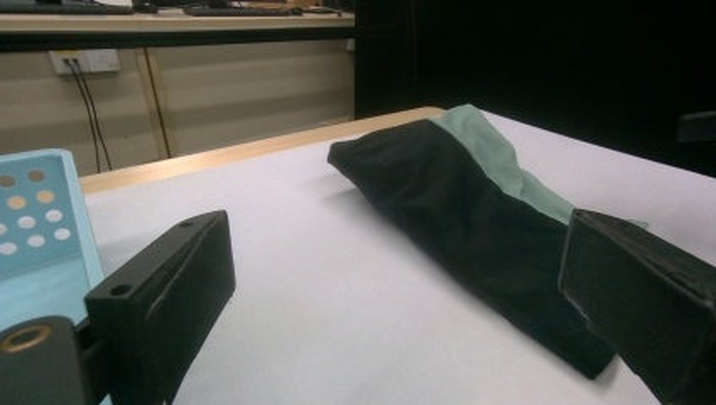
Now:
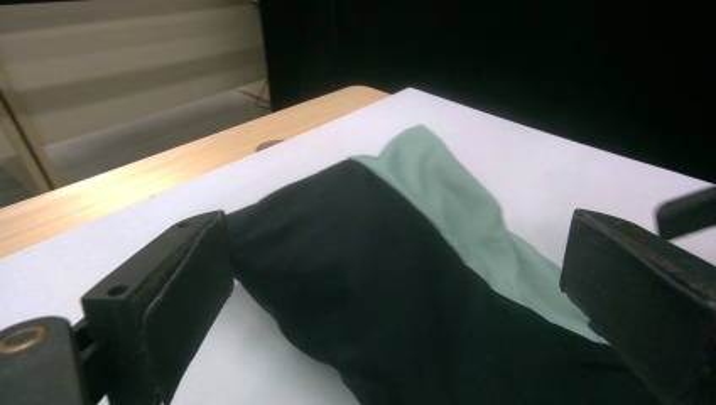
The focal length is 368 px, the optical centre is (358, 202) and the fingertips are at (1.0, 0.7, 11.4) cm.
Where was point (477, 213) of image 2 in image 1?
[497, 151]
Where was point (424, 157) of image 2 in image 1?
[467, 118]
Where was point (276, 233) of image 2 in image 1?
[372, 149]
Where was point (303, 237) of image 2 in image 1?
[389, 150]
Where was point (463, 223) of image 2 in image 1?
[488, 156]
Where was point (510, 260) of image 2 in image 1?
[518, 181]
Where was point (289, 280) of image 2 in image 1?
[378, 170]
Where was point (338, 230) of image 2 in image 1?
[410, 147]
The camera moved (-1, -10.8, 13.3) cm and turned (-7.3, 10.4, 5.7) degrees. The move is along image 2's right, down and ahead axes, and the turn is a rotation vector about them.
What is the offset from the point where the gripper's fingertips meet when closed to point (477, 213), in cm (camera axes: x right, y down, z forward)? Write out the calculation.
Same point in image 1: (497, 151)
Lens distortion: small
Corrected for the turn = (497, 151) rotated by (7.3, -10.4, -5.7) degrees = (420, 96)
Parallax in y = 96 - 213 = -117 px
Pixels from centre = 96 - 202 = -106 px
Depth = (focal length * move down - pixels from centre * move ahead) / parallax = (368 * (-10.8) - (-106) * 13.3) / (-117) = (-3974.4 - (-1409.8)) / (-117) = -2564.6 / (-117) = 21.9 cm
Right of the camera = (x - centre x) * depth / focal length = (477 - 358) * 21.9 / 368 = 7.1 cm
Down from the camera = (y - centre y) * depth / focal length = (213 - 202) * 21.9 / 368 = 0.7 cm
From the fingertips = (right, down, depth) - fingertips = (7.1, 0.7, 21.9) - (1.0, 0.7, 11.4) = (6.1, 0.0, 10.5) cm
Would closing now pinch that exact spot? no
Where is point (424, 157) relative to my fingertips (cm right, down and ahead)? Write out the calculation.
Same point in image 1: (467, 118)
Lens distortion: small
Corrected for the turn = (467, 118) rotated by (7.3, -10.4, -5.7) degrees = (389, 63)
Parallax in y = 63 - 157 = -94 px
Pixels from centre = 63 - 202 = -139 px
Depth = (focal length * move down - pixels from centre * move ahead) / parallax = (368 * (-10.8) - (-139) * 13.3) / (-94) = (-3974.4 - (-1848.7)) / (-94) = -2125.7 / (-94) = 22.6 cm
Right of the camera = (x - centre x) * depth / focal length = (424 - 358) * 22.6 / 368 = 4.1 cm
Down from the camera = (y - centre y) * depth / focal length = (157 - 202) * 22.6 / 368 = -2.8 cm
From the fingertips = (right, down, depth) - fingertips = (4.1, -2.8, 22.6) - (1.0, 0.7, 11.4) = (3.1, -3.5, 11.2) cm
Would closing now pinch that exact spot? no
